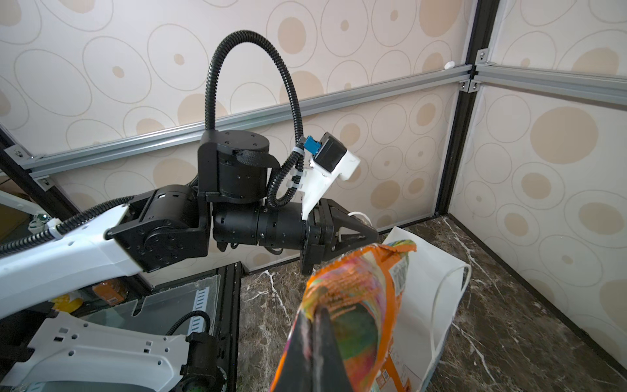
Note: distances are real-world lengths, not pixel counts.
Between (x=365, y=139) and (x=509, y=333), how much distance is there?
51.9 centimetres

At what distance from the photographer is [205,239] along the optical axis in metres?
0.232

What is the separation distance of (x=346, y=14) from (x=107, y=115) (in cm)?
52.2

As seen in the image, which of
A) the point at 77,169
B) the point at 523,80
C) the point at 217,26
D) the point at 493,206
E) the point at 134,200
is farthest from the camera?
the point at 493,206

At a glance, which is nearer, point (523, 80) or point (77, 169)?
point (523, 80)

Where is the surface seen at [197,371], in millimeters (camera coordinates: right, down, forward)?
(-195, 279, 367)

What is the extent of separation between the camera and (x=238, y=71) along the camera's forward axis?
45.6 centimetres

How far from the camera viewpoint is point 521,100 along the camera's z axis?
0.483 meters

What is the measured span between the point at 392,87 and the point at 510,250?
517mm

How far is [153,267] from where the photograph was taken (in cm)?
23.3

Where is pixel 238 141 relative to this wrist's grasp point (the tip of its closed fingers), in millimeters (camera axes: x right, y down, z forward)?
(-75, -100, 128)

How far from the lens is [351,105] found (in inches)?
21.58

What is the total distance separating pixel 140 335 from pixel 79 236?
22.6 cm

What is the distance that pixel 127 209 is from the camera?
0.240 m

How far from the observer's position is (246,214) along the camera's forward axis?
0.255 metres

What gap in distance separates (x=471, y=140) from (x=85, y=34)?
891 millimetres

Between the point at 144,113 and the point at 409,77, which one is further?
the point at 409,77

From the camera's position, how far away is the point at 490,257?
0.606 metres

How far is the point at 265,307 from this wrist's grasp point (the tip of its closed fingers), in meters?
0.564

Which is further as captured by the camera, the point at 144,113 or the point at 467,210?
the point at 467,210

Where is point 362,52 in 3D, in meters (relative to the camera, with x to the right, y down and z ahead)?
(0.110, -0.298, 0.493)

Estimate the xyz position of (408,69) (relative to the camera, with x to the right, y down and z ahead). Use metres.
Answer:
(0.232, -0.285, 0.535)

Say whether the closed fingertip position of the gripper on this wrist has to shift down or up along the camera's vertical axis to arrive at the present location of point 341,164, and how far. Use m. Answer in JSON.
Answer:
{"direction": "up", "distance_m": 0.081}

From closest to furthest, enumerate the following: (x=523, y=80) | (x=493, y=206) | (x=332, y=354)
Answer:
1. (x=332, y=354)
2. (x=523, y=80)
3. (x=493, y=206)

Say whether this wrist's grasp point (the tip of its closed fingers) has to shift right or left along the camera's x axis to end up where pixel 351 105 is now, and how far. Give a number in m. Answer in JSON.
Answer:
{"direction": "right", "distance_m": 0.096}

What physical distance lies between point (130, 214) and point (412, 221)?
2.694ft

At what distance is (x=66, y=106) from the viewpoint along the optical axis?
0.420 m
